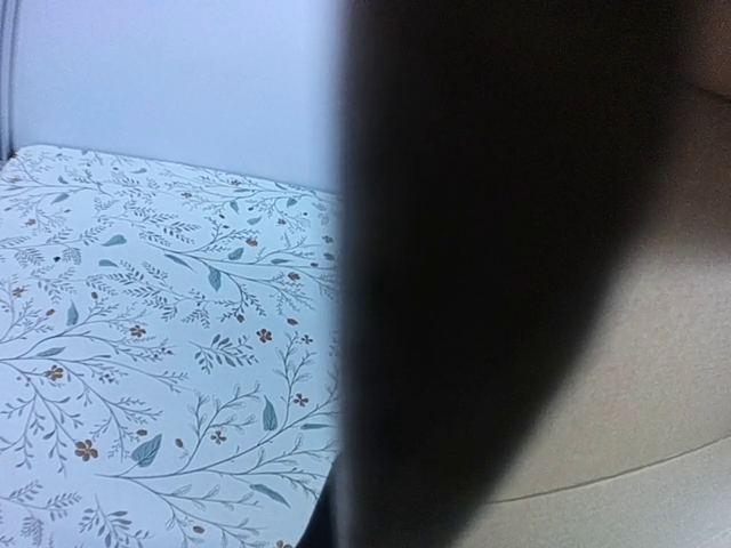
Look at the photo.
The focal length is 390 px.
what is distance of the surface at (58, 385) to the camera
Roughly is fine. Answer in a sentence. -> The surface at (58, 385) appears at a camera distance of 0.24 m.
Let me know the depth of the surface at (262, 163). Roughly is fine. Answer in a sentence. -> The photo places the surface at (262, 163) at a depth of 0.61 m.
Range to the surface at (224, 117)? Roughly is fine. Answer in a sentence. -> The surface at (224, 117) appears at a camera distance of 0.54 m.
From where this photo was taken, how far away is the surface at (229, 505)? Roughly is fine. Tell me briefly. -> The surface at (229, 505) sits 0.24 m from the camera.
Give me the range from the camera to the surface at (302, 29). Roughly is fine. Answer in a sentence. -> The camera's distance to the surface at (302, 29) comes out to 0.48 m.
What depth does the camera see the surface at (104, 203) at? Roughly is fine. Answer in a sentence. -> As far as I can tell, the surface at (104, 203) is 0.42 m from the camera.
